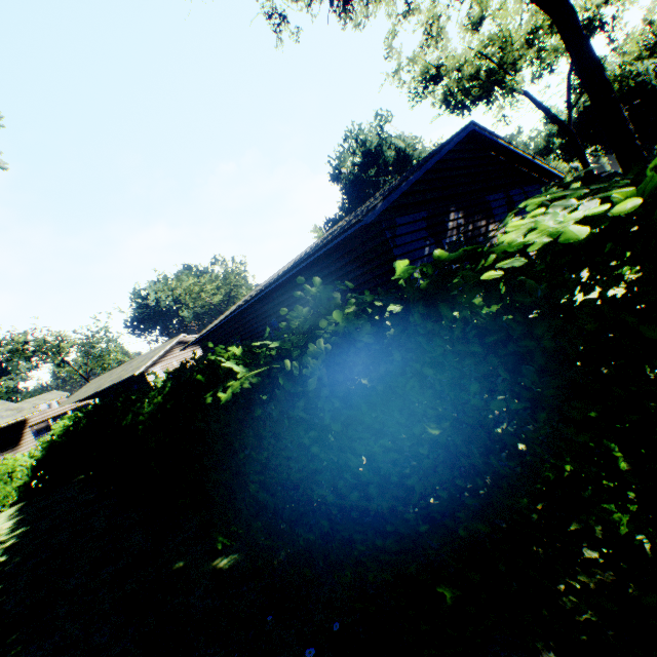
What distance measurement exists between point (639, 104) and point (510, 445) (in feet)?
240

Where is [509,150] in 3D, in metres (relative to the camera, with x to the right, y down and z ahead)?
(6.49, -6.38, 11.77)

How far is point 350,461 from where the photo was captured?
2469 millimetres

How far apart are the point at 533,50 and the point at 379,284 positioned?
99.8 ft

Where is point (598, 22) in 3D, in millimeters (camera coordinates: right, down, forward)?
(18386, -20828, 22328)

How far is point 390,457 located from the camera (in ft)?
7.48

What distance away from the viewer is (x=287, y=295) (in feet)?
41.2

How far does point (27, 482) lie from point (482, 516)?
2405cm

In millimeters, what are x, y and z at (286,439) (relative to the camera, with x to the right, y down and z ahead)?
(-392, 1051, 3100)

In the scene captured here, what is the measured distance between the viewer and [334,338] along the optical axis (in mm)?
2227

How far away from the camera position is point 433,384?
1874 millimetres

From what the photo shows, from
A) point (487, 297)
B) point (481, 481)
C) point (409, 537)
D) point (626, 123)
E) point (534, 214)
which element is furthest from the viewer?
point (626, 123)

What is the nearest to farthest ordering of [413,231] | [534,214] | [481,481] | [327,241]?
[534,214]
[481,481]
[327,241]
[413,231]

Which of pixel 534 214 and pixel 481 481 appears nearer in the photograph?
pixel 534 214

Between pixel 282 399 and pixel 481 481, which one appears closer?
pixel 481 481

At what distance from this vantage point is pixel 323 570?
13.5 feet

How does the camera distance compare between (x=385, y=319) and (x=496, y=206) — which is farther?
(x=496, y=206)

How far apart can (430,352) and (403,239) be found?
23.4 feet

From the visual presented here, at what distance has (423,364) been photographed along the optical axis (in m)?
1.84

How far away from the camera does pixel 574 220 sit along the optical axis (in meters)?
1.07

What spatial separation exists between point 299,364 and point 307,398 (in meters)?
0.29

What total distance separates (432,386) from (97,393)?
44.2 metres

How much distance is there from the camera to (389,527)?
2.29 metres
